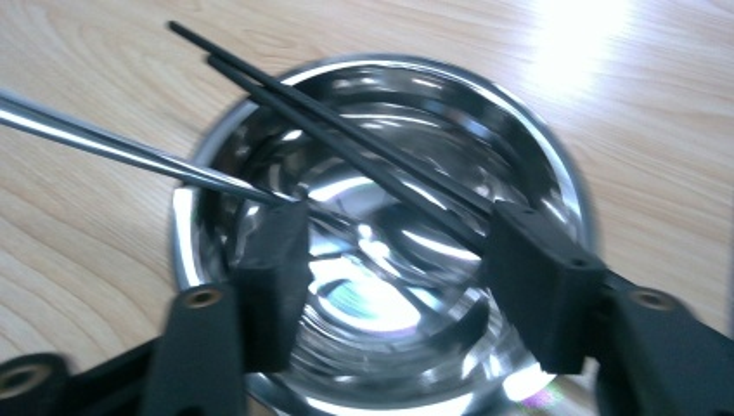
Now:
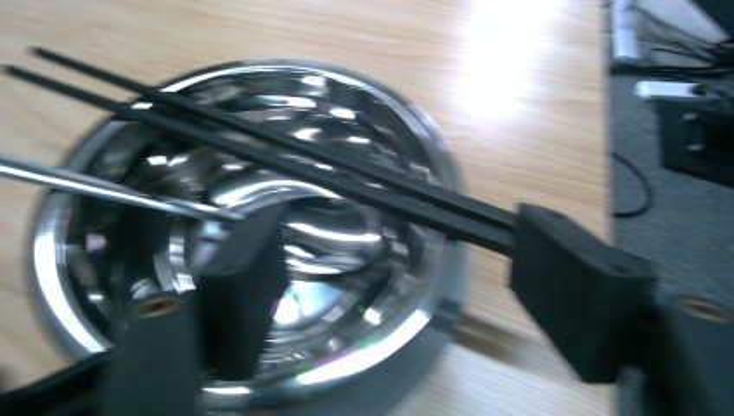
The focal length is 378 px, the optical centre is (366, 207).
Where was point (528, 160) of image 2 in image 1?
[644, 180]
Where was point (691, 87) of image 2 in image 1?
out of view
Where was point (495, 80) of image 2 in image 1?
[614, 81]
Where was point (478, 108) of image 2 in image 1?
[592, 113]
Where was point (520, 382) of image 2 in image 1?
out of view
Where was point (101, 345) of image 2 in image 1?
hidden
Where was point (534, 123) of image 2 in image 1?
[654, 138]
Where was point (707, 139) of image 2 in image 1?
out of view
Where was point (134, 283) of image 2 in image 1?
hidden
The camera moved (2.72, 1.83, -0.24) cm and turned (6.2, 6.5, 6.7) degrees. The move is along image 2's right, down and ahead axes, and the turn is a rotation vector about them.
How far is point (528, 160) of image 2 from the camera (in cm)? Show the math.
In image 1: (644, 180)
Lens distortion: small
Corrected for the turn = (644, 180) rotated by (-6.2, -6.5, -6.7) degrees = (579, 194)
Parallax in x = 579 - 528 = 51 px
Pixels from centre = 579 - 366 = 213 px
Depth = (focal length × move right - pixels from centre × move ahead) / parallax = (378 × 2.72 - 213 × (-0.24)) / 51 = (1028.16 - (-51.12)) / 51 = 1079.28 / 51 = 21.2 cm
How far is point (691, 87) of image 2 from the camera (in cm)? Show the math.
In image 1: out of view, so can't triangulate
Depth ≈ 123.3 cm
